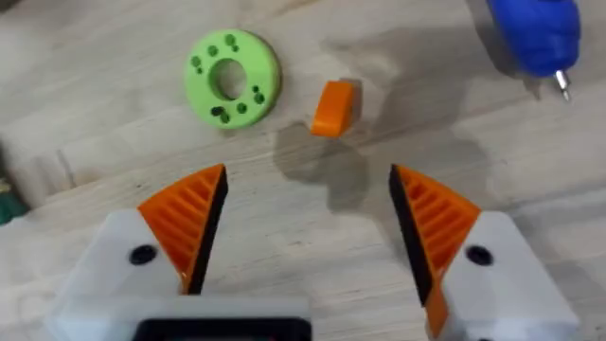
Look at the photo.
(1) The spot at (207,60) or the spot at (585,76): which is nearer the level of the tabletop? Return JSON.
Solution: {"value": "spot at (585,76)"}
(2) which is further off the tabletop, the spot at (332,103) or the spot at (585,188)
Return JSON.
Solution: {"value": "spot at (332,103)"}
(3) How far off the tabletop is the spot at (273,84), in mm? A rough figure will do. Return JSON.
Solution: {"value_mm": 19}
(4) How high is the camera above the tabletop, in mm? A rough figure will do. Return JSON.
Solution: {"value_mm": 322}
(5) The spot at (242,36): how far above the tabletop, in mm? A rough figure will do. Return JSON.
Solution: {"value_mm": 21}
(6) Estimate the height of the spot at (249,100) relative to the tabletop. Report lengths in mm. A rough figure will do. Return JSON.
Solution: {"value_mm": 21}
